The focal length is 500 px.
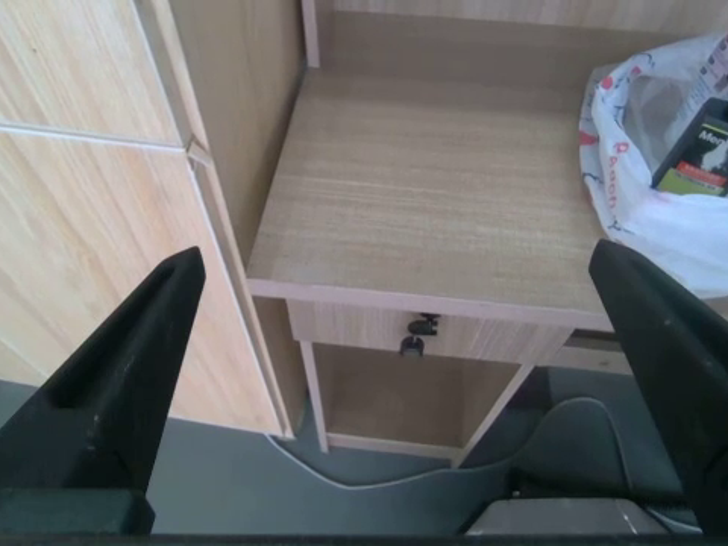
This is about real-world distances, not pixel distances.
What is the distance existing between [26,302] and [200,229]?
36.7cm

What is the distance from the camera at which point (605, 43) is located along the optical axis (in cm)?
70.3

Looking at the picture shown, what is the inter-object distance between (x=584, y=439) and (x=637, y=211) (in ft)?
2.715

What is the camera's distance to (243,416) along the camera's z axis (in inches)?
37.01

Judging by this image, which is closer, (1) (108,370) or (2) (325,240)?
(1) (108,370)

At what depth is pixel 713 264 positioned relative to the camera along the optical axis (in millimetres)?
424

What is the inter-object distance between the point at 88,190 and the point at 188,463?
78.2 centimetres

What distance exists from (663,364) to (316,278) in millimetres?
368

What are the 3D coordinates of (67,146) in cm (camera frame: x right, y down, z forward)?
(-24.3, -10.4, 40.4)

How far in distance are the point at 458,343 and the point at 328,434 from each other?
52.0 centimetres

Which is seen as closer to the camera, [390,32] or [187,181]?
[187,181]

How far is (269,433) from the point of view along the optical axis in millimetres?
1011

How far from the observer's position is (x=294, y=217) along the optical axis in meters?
0.496

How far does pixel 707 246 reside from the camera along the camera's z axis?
417mm

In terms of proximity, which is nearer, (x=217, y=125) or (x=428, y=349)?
(x=217, y=125)

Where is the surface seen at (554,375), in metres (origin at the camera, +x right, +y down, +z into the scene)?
(0.449, 0.242, 1.183)

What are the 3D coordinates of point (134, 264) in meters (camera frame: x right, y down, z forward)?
(-0.250, -0.009, 0.539)

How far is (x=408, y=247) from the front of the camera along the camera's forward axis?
1.577 ft

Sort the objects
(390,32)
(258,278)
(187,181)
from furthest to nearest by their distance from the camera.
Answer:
1. (390,32)
2. (258,278)
3. (187,181)

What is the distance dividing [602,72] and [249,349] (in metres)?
0.574

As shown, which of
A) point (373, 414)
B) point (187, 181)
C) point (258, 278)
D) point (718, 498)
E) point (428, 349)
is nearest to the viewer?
point (718, 498)

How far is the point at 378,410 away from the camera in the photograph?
999 millimetres

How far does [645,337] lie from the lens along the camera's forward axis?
4.32 inches
